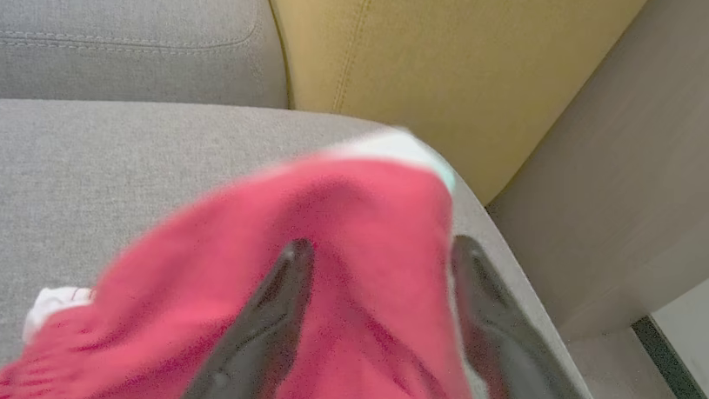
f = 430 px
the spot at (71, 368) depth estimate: 13.7 cm.
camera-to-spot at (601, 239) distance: 48.9 cm.
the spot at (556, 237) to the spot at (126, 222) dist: 51.2 cm.
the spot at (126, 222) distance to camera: 20.6 cm.
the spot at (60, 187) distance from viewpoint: 21.2 cm.
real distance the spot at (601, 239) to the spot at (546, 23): 26.4 cm.
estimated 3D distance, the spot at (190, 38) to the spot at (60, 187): 22.4 cm.
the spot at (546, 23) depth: 37.1 cm.
